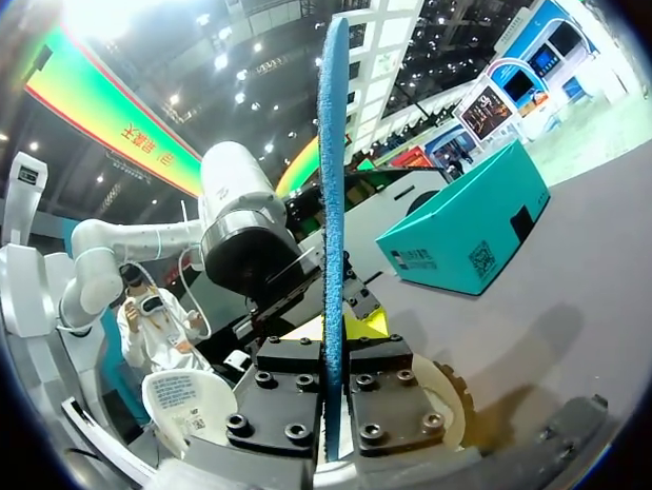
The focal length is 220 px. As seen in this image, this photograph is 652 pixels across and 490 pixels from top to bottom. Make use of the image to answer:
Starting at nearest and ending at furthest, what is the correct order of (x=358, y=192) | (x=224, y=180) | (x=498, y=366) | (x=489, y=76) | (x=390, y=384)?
1. (x=390, y=384)
2. (x=498, y=366)
3. (x=224, y=180)
4. (x=358, y=192)
5. (x=489, y=76)

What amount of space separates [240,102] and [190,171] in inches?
95.52

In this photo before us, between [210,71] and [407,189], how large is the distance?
18.321 feet

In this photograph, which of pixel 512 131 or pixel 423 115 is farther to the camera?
pixel 423 115

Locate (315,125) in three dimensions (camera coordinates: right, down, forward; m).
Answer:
(-0.395, -4.096, 6.941)

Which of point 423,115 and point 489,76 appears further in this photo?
point 423,115

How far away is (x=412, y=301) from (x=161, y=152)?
6.63 m

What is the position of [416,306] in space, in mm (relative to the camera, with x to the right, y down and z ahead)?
(173, 119, 394)

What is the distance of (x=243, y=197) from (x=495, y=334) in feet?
1.02

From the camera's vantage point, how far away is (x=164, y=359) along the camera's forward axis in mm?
846

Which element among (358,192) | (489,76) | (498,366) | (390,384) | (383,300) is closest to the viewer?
(390,384)

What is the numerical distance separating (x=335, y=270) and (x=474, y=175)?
1.883 ft

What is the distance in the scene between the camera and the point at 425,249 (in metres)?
0.35

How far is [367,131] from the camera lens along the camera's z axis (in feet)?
24.27

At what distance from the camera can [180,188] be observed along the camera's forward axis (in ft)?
17.98

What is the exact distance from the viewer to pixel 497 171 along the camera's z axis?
271 millimetres

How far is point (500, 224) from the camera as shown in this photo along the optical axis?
0.27 meters

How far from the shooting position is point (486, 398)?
0.370 feet

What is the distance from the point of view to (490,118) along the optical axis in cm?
452.5

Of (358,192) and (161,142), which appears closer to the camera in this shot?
(358,192)

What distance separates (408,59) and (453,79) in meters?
2.35

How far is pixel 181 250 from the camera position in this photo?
0.57 meters

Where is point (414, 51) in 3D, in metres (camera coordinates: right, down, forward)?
(2.983, -6.648, 5.047)
